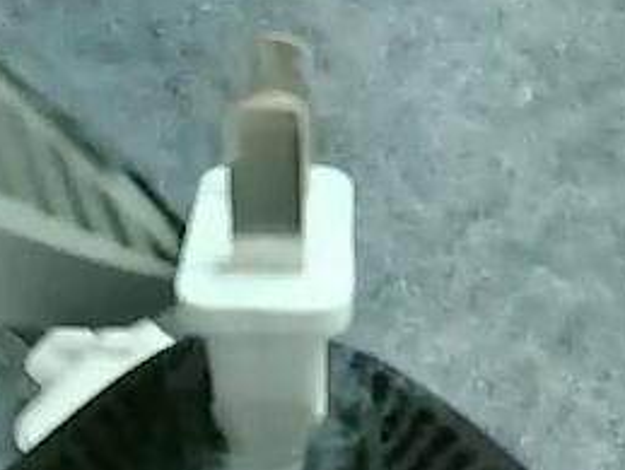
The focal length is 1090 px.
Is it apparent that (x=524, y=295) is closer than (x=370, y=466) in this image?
No

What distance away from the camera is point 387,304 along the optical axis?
0.192 metres

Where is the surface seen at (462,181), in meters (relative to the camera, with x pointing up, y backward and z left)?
(0.010, -0.197, -0.027)

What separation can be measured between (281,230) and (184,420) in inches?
1.38

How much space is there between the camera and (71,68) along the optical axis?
0.204m

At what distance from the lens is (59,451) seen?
0.104 meters

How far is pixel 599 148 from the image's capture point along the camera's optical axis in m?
0.198

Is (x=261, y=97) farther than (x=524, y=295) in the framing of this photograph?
No

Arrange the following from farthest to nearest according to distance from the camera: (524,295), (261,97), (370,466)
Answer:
(524,295)
(370,466)
(261,97)

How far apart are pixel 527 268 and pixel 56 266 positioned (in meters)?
0.114

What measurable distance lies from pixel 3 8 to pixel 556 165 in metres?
0.108

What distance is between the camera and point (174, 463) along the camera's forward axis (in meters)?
0.109

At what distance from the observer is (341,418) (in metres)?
0.116

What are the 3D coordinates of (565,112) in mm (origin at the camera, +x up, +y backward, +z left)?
(23, -200, -47)

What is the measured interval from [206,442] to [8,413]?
0.089 m

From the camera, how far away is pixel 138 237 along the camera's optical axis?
104 millimetres

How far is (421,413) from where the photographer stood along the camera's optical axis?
114mm

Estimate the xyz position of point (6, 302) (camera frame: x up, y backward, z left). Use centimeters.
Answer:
(-0.6, -9.8, 2.7)

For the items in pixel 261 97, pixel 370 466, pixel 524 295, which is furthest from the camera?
pixel 524 295

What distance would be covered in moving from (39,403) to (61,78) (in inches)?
2.41

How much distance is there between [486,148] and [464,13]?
0.090 ft

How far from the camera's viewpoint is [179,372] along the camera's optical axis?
0.117m
